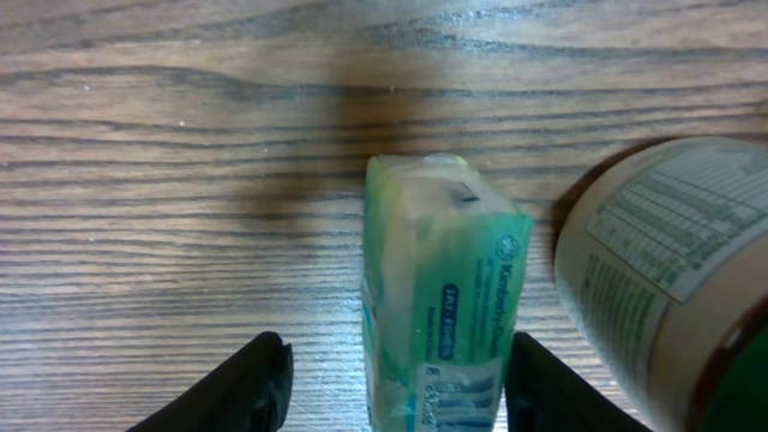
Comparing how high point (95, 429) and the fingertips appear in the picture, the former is lower.
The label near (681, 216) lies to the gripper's right.
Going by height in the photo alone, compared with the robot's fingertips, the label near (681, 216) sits higher.
